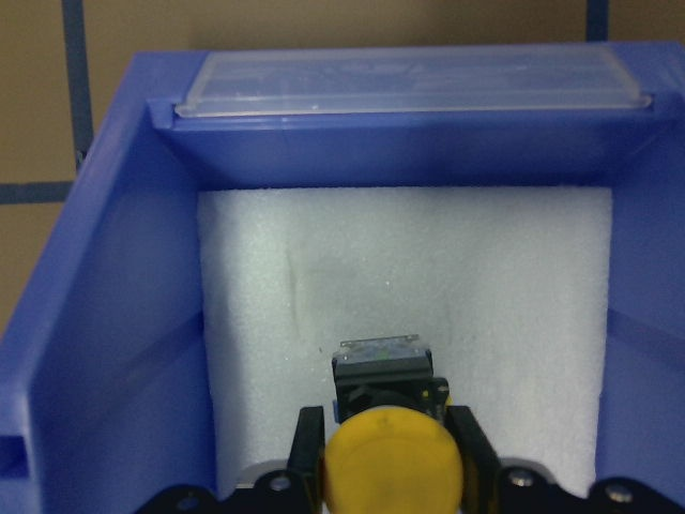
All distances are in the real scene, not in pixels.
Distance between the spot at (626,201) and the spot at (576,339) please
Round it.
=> I'd say 6 cm.
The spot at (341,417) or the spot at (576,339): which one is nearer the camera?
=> Should be the spot at (341,417).
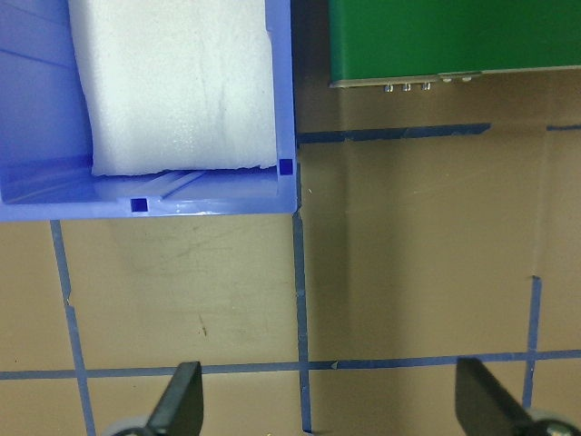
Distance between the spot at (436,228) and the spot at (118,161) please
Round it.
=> I'd say 30 cm.
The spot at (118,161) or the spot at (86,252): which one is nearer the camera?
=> Should be the spot at (118,161).
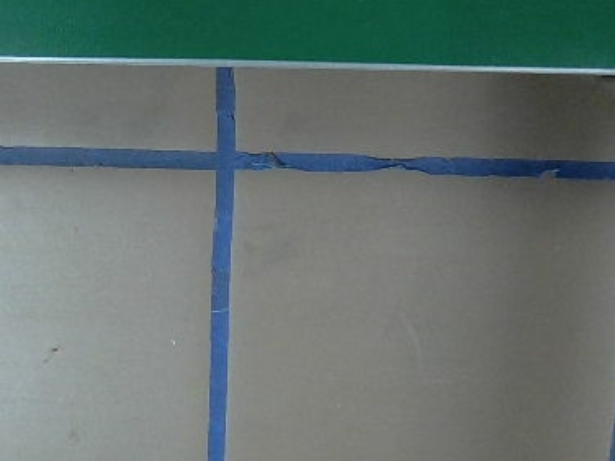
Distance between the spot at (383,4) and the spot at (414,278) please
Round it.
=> I'd say 16 cm.
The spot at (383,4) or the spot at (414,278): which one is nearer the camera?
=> Should be the spot at (383,4).
